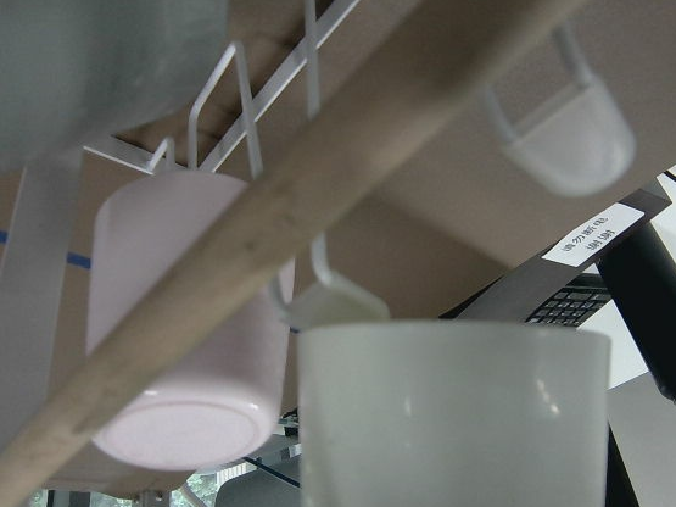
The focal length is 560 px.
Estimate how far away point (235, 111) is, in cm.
26.8
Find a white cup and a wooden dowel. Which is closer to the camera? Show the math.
White cup: at (456, 435), depth ≈ 9.1 cm
Wooden dowel: at (467, 33), depth ≈ 6.5 cm
Depths: 6.5 < 9.1
Closer: wooden dowel
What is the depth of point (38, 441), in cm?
12.4
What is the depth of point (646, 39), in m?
0.285
